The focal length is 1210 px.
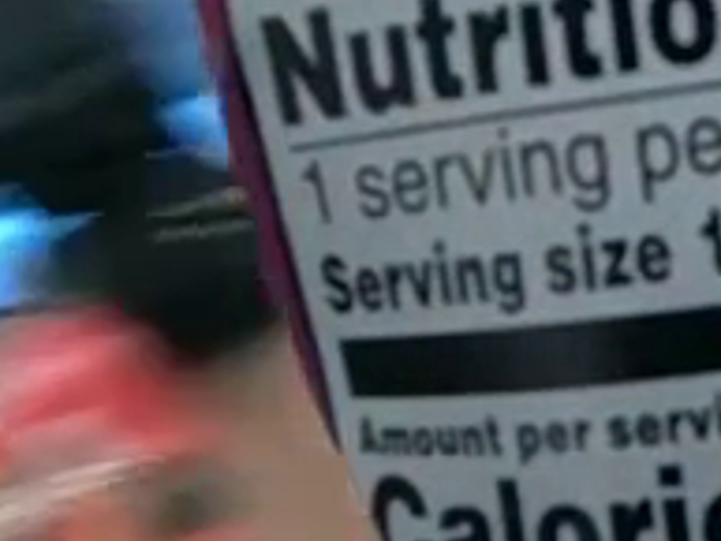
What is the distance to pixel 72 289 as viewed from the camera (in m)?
0.587

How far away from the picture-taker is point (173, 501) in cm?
38.6

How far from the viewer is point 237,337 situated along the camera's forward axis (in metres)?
0.584

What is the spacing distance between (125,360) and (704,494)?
332mm

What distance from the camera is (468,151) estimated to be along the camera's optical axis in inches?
2.18

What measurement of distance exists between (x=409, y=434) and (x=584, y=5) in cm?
2.3

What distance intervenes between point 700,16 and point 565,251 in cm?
1.2

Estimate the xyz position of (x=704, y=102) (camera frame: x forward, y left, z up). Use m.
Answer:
(0.051, -0.015, 0.007)

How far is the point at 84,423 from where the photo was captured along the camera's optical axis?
36.9cm

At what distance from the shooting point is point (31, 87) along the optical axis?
0.525 meters

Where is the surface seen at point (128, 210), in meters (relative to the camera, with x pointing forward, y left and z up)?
(0.564, 0.095, 0.026)

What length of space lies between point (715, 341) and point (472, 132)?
0.57 inches

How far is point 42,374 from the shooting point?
14.43 inches

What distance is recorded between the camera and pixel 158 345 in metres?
0.575

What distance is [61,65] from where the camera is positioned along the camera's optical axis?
527 millimetres

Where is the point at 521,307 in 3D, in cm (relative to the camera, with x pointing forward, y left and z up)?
(5.6, -0.7, -0.2)
